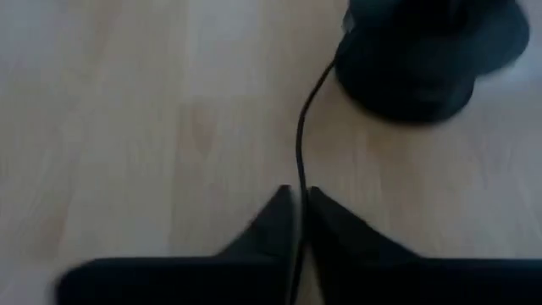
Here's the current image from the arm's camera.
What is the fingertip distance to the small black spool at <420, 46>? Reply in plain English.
The fingertips are 71 millimetres from the small black spool at <420, 46>.
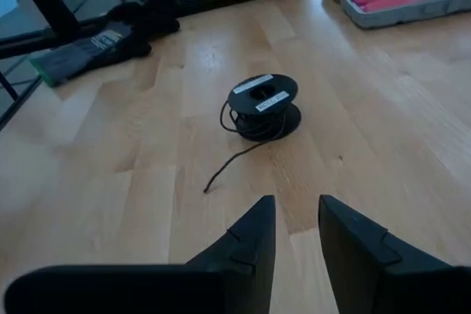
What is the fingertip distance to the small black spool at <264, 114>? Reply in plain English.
The fingertips are 151 millimetres from the small black spool at <264, 114>.
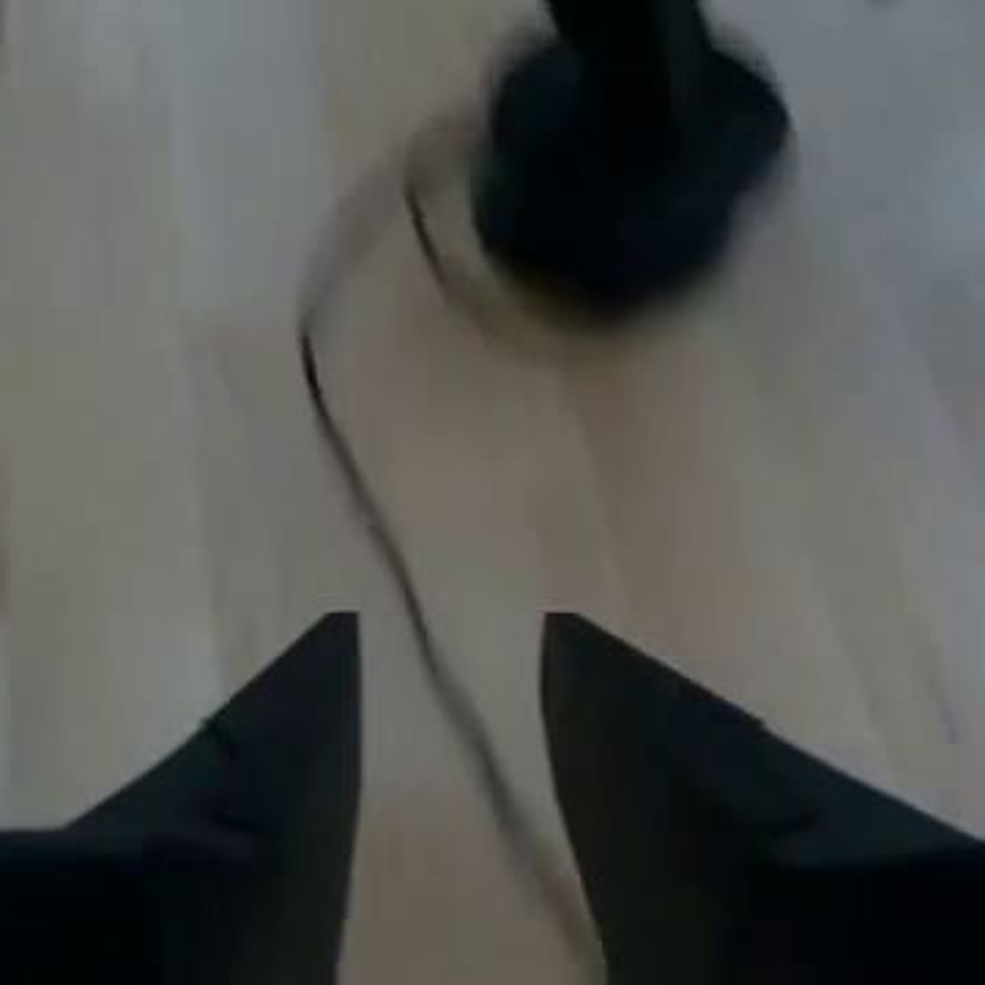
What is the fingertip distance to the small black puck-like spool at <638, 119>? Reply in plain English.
The fingertips are 150 millimetres from the small black puck-like spool at <638, 119>.
